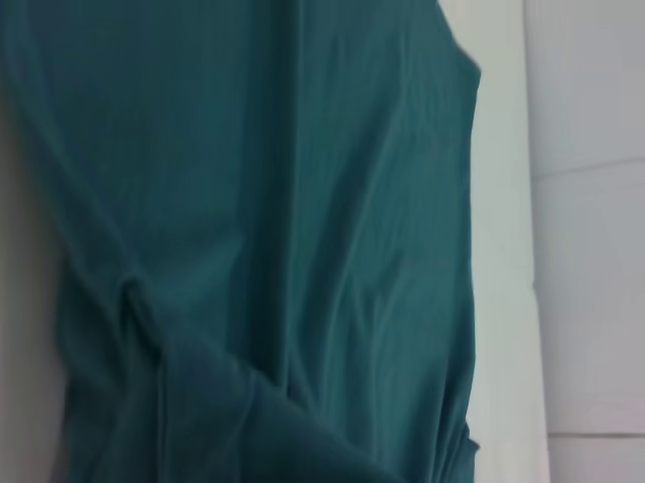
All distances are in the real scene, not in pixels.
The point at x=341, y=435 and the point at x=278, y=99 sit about 18.3 centimeters from each other.
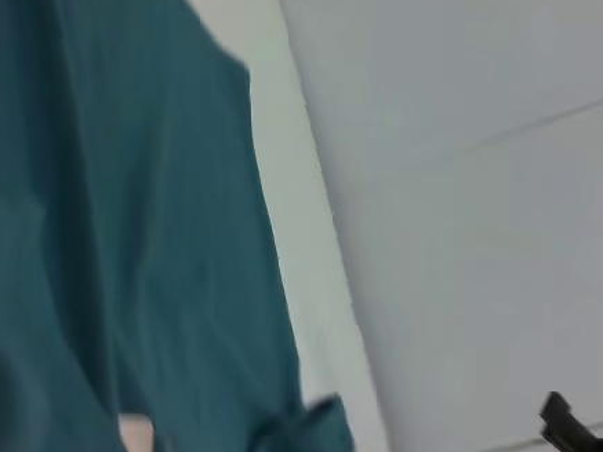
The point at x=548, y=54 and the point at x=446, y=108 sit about 14.4 centimeters from each other.
